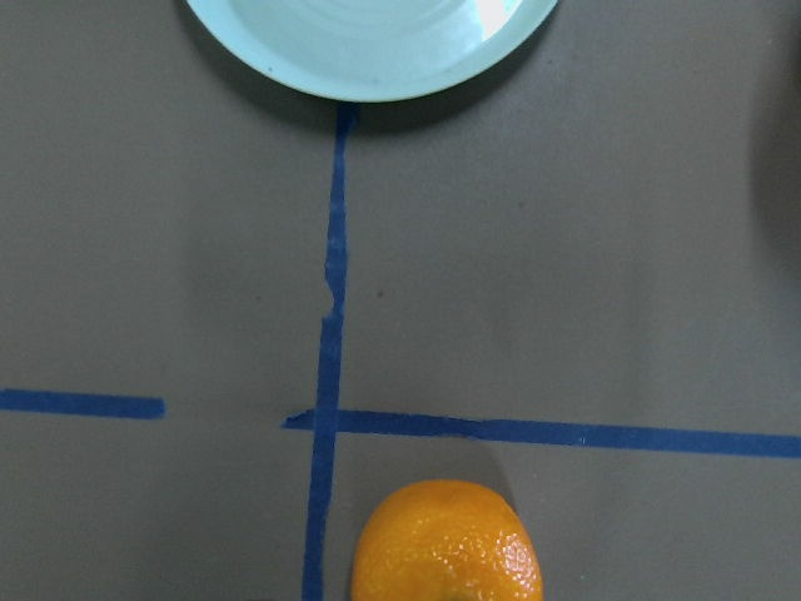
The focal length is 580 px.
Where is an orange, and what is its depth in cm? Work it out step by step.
Location: (443, 539)
Opposite edges: (359, 540), (530, 540)
Apparent size = 530 - 359 = 171 px
Physical size ≈ 6.5 cm
Depth = focal length · physical size / apparent size = 580 · 6.5 / 171 = 22.0 cm
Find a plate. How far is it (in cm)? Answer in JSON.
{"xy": [359, 50], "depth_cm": 26.3}
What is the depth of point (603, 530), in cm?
25.6
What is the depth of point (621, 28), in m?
0.265
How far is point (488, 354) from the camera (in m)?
0.260
